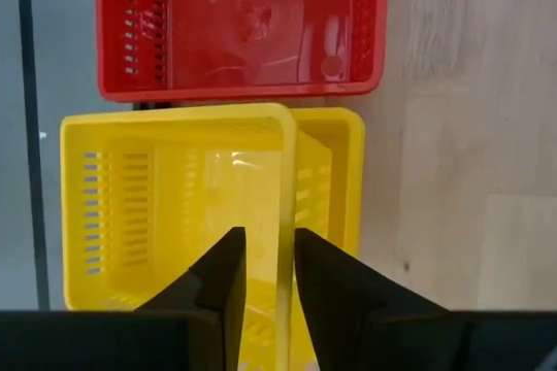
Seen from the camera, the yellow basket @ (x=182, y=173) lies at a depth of 0.22 m.
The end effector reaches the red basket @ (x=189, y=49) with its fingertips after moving 0.05 m left, 0.07 m up and 0.15 m forward.
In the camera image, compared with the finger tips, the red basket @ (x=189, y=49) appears higher.
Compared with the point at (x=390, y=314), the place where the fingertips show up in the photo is higher.
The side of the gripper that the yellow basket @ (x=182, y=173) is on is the left.
